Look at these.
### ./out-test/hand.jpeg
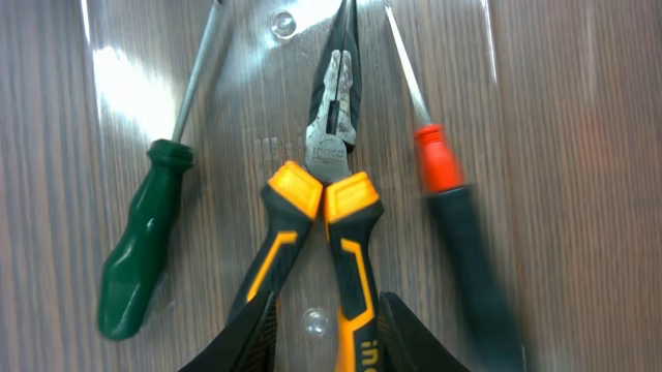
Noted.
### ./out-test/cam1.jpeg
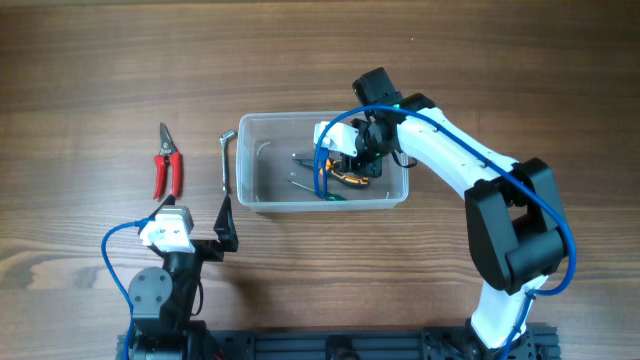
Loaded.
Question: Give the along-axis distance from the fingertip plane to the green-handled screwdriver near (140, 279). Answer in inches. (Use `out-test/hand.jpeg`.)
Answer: around 0.9 in

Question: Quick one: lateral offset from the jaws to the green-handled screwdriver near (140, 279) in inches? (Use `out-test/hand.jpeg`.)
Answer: left 2.7 in

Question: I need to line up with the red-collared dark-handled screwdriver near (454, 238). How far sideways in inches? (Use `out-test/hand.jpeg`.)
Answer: right 1.9 in

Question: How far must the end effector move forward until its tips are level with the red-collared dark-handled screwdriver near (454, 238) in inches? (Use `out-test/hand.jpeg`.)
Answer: around 1.4 in

